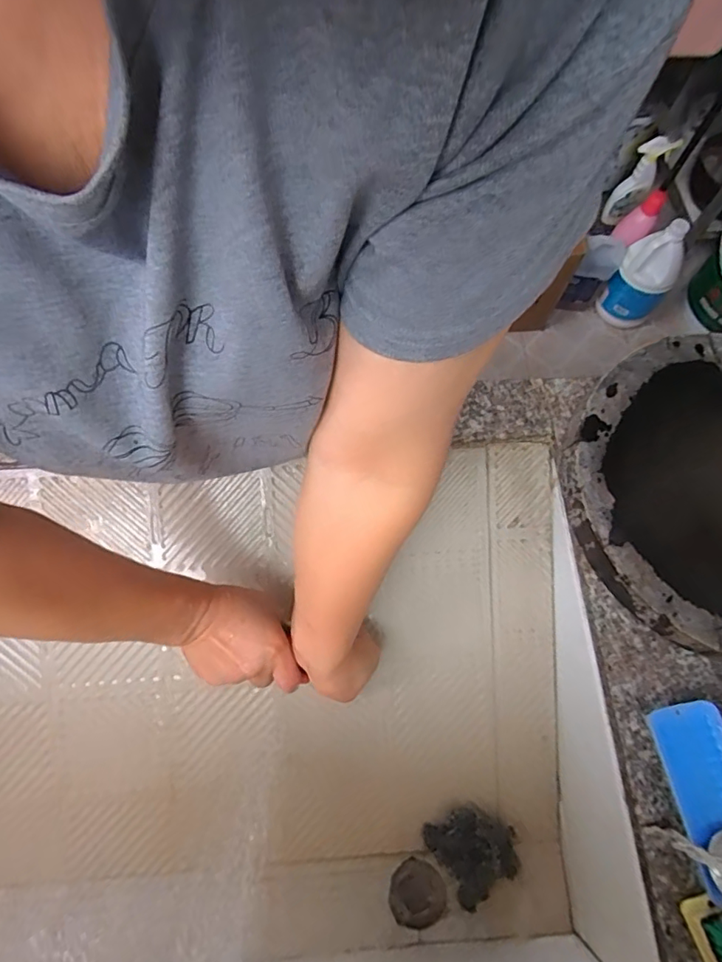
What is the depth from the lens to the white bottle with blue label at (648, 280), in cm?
142.7
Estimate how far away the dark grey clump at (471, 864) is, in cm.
54.0
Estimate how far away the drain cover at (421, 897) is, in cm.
55.9
